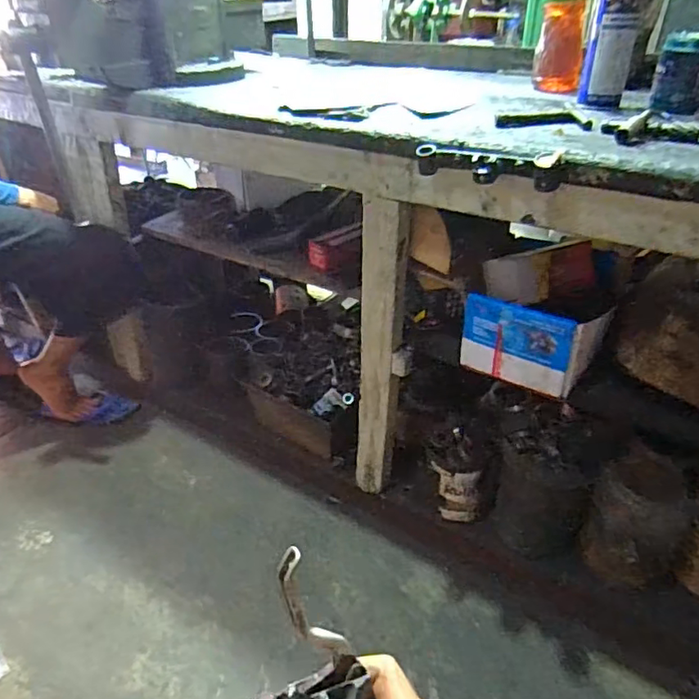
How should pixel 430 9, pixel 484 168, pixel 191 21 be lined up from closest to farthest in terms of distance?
pixel 484 168 < pixel 191 21 < pixel 430 9

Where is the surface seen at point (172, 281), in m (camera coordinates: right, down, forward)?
(-0.469, -0.179, 1.482)

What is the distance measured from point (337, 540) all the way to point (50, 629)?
55.5 centimetres

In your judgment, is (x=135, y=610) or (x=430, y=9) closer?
(x=135, y=610)

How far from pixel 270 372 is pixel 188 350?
0.321m

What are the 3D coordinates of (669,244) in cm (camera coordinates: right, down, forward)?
(37.9, -12.4, 66.2)

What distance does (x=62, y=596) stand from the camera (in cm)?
108.1

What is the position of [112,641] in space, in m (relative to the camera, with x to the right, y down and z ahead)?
(-0.436, 0.536, 1.028)

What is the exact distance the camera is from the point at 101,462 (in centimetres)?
139.6

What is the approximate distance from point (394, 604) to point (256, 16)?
1263mm

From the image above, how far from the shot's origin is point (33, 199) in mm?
1291

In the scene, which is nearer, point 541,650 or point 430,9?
point 541,650

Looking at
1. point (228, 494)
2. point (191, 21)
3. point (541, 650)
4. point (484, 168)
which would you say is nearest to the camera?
point (484, 168)

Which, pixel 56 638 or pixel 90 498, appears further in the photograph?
pixel 90 498

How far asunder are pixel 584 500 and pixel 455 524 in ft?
0.824

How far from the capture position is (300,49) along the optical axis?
1545 millimetres

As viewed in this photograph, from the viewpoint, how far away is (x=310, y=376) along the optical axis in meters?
1.289

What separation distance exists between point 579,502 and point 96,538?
0.985 metres

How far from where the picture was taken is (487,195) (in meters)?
0.770

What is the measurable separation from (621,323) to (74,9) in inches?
41.10

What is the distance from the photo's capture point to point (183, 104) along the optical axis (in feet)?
3.301

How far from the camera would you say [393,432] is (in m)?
1.127

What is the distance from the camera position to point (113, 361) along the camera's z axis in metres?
1.529
